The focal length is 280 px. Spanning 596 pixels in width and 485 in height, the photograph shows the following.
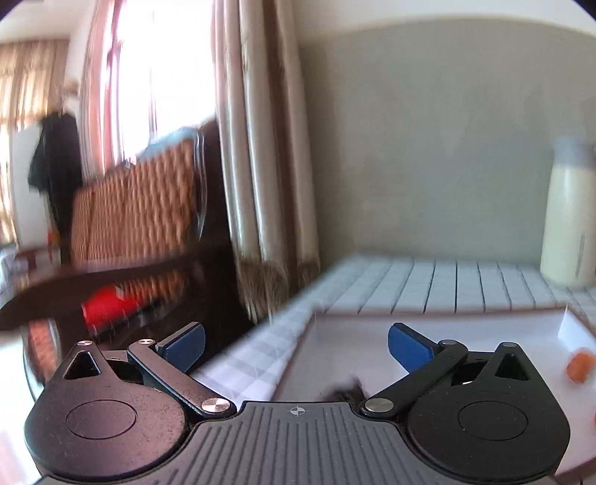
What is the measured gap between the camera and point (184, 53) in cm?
90.8

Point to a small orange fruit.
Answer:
(579, 368)

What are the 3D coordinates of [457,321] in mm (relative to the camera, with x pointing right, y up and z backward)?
(173, -69, -260)

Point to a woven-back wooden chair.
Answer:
[138,209]

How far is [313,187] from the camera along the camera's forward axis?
2.034ft

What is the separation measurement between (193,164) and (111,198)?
0.644 meters

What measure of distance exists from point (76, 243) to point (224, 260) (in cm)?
143.1

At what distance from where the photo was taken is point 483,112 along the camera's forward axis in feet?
1.364

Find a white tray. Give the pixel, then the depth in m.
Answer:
(484, 332), 0.251 m

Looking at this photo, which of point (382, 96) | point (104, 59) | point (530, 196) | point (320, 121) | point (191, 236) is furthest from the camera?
point (104, 59)

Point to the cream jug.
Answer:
[570, 224]

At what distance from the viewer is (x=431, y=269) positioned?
0.502 metres

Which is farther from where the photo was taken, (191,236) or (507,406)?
(191,236)

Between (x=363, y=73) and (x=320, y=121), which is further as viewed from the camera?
(x=320, y=121)

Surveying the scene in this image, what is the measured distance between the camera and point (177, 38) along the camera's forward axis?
2.988ft

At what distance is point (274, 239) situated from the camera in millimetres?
600

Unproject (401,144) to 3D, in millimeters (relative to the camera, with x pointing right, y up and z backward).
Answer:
(222, 242, -532)

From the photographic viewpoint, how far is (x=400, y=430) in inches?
2.03

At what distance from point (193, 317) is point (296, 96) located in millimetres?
583

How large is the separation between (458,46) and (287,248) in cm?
61.4

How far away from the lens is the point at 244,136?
1.836 feet
